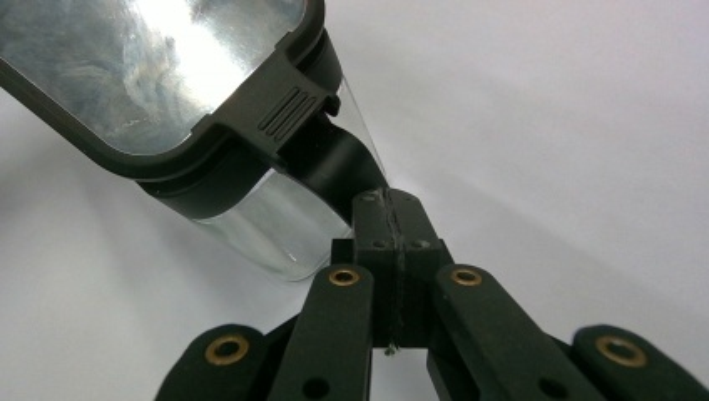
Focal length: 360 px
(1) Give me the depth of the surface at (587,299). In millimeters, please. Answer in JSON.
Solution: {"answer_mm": 124}
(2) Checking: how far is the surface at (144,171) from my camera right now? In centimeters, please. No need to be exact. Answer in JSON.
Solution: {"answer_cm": 9}
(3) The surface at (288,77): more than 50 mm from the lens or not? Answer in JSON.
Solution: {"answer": true}
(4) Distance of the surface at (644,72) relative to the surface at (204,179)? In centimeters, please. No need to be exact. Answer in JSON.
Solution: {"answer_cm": 19}
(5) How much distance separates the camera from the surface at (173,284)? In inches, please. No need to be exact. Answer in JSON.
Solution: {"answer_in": 7}
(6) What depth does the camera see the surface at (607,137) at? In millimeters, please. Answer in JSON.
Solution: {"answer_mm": 151}
